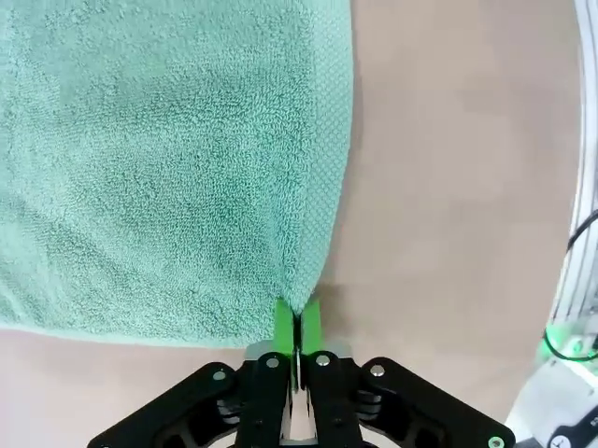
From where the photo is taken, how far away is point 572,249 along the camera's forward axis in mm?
313

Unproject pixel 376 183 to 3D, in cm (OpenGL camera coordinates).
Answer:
(3.4, 2.0, -14.4)

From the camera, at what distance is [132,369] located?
16.6 cm

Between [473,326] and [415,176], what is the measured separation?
9.4 cm

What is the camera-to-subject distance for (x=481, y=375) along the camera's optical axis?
0.590 feet

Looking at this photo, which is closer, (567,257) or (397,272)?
(397,272)

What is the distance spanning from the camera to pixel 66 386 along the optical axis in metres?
0.171

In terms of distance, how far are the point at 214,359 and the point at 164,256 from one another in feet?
0.202

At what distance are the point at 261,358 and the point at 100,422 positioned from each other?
172 millimetres

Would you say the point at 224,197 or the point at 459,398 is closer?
the point at 224,197

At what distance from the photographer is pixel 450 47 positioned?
12.7cm

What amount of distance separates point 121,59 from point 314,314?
5.51 inches

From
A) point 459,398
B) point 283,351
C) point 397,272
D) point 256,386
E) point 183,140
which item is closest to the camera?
point 256,386

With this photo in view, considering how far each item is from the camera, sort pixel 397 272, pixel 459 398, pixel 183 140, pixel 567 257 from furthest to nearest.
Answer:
pixel 567 257 > pixel 459 398 > pixel 397 272 > pixel 183 140

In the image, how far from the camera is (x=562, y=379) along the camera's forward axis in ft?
1.001

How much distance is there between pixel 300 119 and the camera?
133 mm

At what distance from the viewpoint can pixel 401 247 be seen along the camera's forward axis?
0.502 ft

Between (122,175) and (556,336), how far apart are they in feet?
1.604

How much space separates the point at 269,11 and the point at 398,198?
3.90 inches

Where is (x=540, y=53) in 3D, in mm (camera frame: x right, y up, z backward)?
(127, 92, -127)

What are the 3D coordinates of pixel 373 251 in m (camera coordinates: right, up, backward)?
(0.034, -0.010, -0.153)

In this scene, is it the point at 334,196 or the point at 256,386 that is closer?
the point at 256,386

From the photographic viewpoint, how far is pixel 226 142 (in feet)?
0.445
